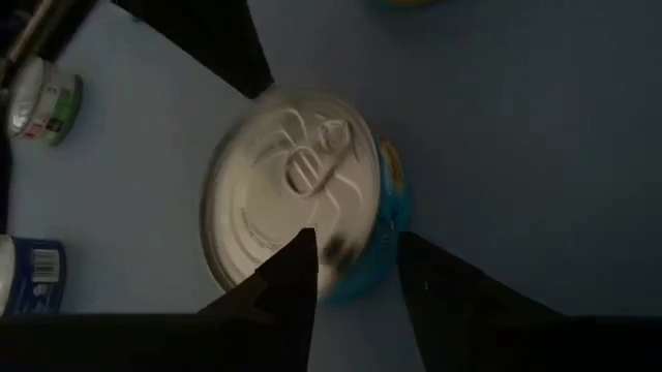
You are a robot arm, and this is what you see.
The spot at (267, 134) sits 13.6 centimeters from the camera.
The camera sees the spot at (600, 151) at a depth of 10.3 centimeters.
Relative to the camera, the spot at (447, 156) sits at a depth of 12.8 centimeters.
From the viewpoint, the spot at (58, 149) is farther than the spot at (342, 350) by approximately 21.0 centimeters.
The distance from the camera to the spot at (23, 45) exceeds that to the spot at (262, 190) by 30.4 centimeters.
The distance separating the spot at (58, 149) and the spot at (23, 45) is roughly 21.2 centimeters.
